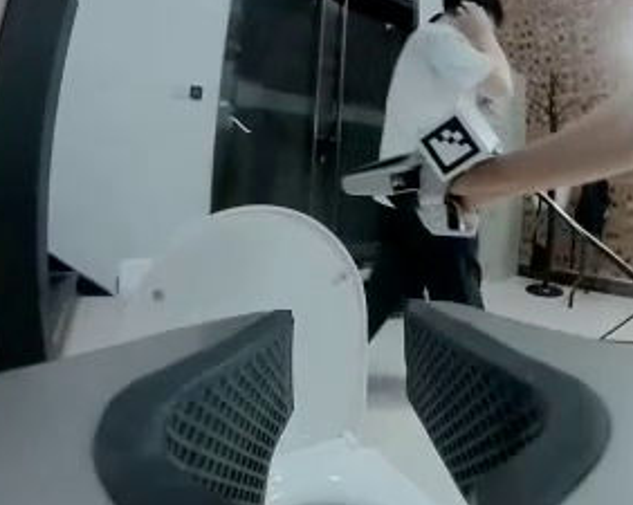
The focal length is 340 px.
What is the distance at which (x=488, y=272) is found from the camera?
2751 mm

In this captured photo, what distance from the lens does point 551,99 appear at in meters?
2.09

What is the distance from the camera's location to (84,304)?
192.5cm

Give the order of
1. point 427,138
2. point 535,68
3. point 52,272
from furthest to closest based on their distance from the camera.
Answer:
point 535,68, point 52,272, point 427,138

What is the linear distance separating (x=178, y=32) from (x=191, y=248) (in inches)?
84.38

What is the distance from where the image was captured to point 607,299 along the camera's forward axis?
2084mm

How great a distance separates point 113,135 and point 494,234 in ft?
9.55

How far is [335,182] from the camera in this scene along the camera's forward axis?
9.594 feet

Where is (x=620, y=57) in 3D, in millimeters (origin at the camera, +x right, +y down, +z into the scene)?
(2364, -1331, 1711)

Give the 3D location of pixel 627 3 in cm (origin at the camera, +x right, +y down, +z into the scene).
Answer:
(244.5, -174.3, 150.5)

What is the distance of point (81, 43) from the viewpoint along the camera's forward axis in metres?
1.61

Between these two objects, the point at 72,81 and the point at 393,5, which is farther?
the point at 393,5

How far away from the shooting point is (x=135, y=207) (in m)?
2.07

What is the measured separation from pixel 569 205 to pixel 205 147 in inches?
109.00

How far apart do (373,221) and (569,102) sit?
2.08 metres

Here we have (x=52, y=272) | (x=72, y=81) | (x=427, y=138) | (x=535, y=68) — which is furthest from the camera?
(x=535, y=68)

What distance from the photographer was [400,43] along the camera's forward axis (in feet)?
9.66

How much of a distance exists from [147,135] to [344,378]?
2.01 metres

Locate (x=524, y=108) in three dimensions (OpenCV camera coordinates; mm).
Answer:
(1851, -1180, 2482)

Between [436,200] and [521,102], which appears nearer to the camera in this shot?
[436,200]

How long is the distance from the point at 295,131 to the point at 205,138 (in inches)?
30.22

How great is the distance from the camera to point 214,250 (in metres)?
0.46

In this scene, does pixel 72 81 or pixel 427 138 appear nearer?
pixel 427 138
